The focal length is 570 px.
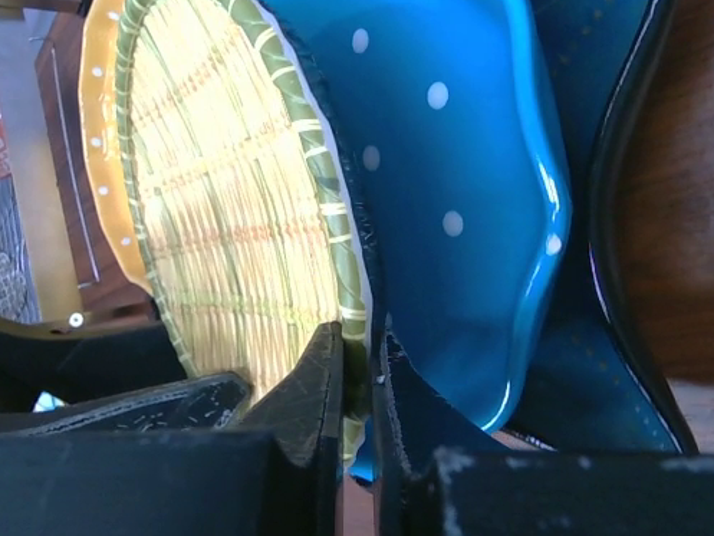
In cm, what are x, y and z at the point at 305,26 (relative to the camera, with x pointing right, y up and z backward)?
(-1.7, 8.1, -19.0)

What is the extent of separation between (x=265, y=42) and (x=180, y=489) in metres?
0.12

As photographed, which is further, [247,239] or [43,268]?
[43,268]

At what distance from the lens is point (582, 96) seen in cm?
15.7

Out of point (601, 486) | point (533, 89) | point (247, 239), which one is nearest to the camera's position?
point (601, 486)

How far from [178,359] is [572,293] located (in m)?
0.20

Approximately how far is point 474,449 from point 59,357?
0.25m

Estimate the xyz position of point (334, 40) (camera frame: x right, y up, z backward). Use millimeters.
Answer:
(-7, 73, -182)

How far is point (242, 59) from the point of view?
17.0cm

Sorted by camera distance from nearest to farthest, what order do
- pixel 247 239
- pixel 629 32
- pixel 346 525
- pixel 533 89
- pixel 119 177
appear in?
pixel 533 89 < pixel 629 32 < pixel 247 239 < pixel 346 525 < pixel 119 177

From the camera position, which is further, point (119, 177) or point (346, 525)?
point (119, 177)

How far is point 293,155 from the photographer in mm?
164

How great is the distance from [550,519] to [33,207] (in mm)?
482

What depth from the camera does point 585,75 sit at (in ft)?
0.52

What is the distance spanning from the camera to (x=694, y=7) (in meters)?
0.15

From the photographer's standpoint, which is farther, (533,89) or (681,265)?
(681,265)

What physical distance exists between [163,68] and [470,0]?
0.13 m

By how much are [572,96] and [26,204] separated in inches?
16.30

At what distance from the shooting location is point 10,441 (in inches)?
1.36

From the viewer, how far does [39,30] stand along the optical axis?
487 mm

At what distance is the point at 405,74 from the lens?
16.2 cm

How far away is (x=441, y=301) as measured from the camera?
162 mm

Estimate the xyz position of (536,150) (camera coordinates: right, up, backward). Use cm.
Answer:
(3.9, 2.5, -12.1)
